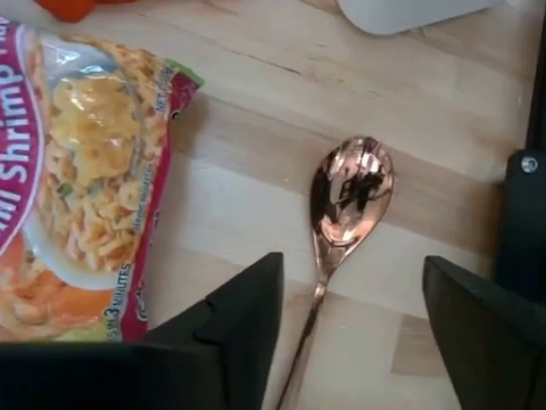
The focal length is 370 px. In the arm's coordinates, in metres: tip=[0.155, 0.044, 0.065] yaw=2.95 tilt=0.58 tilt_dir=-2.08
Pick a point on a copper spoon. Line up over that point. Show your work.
Copper spoon: pixel (338, 228)
Going straight down, the gripper lands at: (308, 271)
Gap right in the picture ≈ 0.012 m
Gap up in the picture ≈ 0.022 m
Picture right, in the arm's axes = (cos(yaw), sin(yaw)) = (cos(2.95), sin(2.95)) = (-0.982, 0.190)
Picture up, in the arm's axes = (-sin(yaw), cos(yaw)) = (-0.190, -0.982)
Move = gap right × picture right + gap up × picture up = 0.012 × (-0.982, 0.190) + 0.022 × (-0.190, -0.982) = (-0.016, -0.019) m
Goal = tip + move = (0.155, 0.044) + (-0.016, -0.019) = (0.139, 0.025) m
Distance to move = √((-0.016)² + (-0.019)²) = 0.025 m
Lined up before moving (within 0.02 m)? 0.025 ≥ 0.02, so no
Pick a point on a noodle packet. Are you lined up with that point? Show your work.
Noodle packet: pixel (59, 181)
Going straight down, the gripper lands at: (308, 271)
Gap right in the picture ≈ -0.101 m
Gap up in the picture ≈ 0.031 m
Picture right, in the arm's axes = (cos(yaw), sin(yaw)) = (cos(2.95), sin(2.95)) = (-0.982, 0.190)
Picture up, in the arm's axes = (-sin(yaw), cos(yaw)) = (-0.190, -0.982)
Move = gap right × picture right + gap up × picture up = -0.101 × (-0.982, 0.190) + 0.031 × (-0.190, -0.982) = (0.093, -0.050) m
Goal = tip + move = (0.155, 0.044) + (0.093, -0.050) = (0.248, -0.006) m
Distance to move = √(0.093² + (-0.050)²) = 0.106 m
Lined up (within 0.02 m)? 0.106 ≥ 0.02, so no
